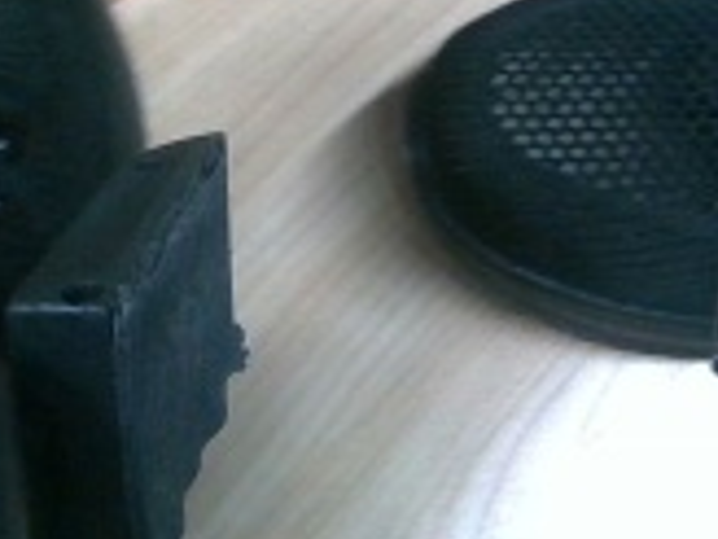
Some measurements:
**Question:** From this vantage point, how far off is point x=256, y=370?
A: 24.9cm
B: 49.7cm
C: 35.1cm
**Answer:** A: 24.9cm

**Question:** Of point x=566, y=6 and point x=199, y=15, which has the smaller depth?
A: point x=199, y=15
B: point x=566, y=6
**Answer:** B: point x=566, y=6

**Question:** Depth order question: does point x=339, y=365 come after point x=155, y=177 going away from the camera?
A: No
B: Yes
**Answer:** B: Yes

